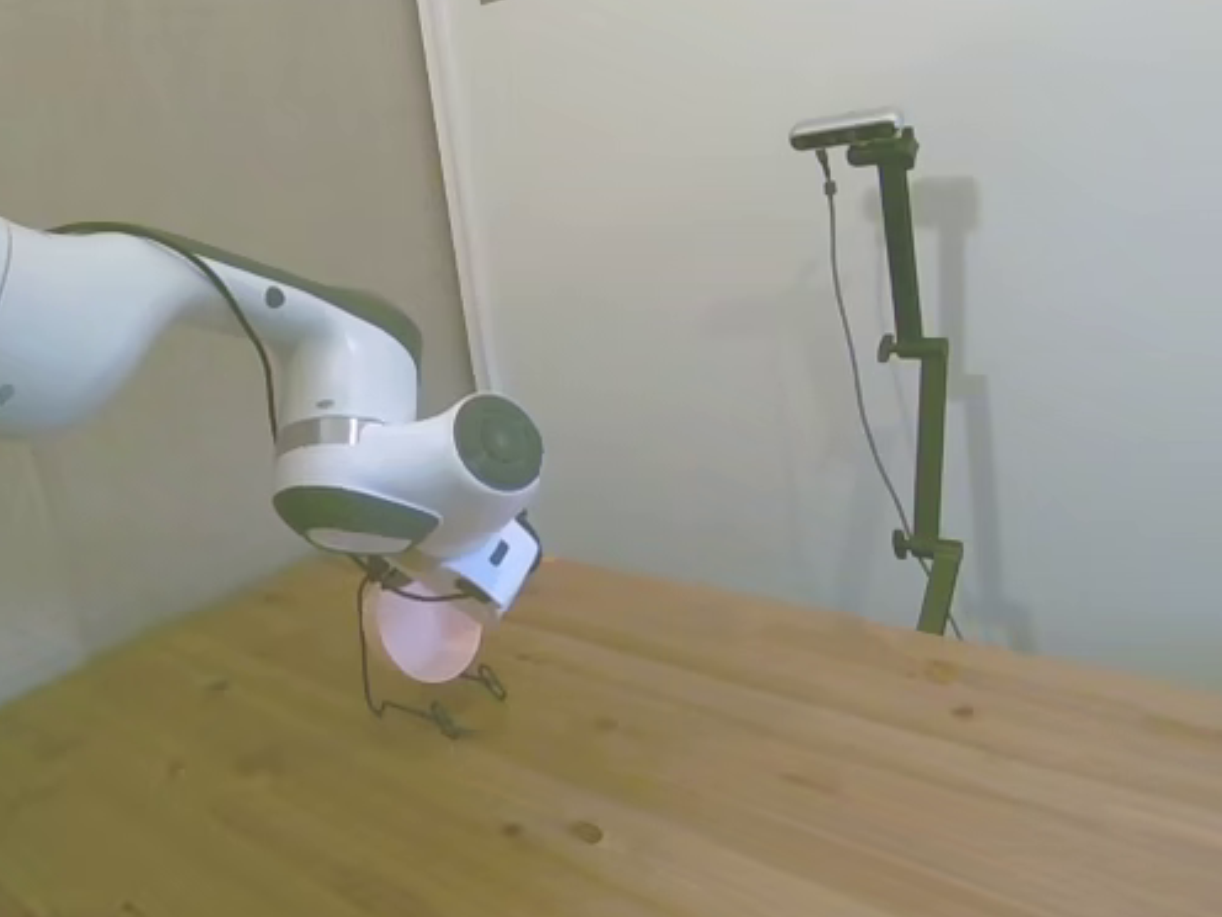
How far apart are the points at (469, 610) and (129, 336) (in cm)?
41.0
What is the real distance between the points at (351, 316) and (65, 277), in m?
0.210
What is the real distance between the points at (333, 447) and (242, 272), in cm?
12.4
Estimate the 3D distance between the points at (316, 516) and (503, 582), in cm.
19.0
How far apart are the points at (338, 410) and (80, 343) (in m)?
0.185
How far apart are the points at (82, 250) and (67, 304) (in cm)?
4.4
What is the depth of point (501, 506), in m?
0.638
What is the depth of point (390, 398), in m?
0.654
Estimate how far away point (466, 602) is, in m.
0.816
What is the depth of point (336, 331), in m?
0.655
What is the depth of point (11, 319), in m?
0.452
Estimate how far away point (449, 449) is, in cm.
61.6
